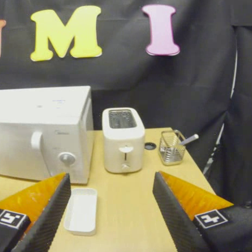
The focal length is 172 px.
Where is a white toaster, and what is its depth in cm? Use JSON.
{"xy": [124, 141], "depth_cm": 47.1}
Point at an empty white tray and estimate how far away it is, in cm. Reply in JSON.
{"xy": [81, 211], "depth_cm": 36.1}
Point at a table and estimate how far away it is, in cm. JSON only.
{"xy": [126, 233], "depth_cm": 30.1}
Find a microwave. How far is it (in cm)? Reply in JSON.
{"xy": [28, 139], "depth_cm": 39.4}
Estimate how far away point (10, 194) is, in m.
0.406
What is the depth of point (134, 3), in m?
0.703
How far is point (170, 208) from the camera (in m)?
0.090
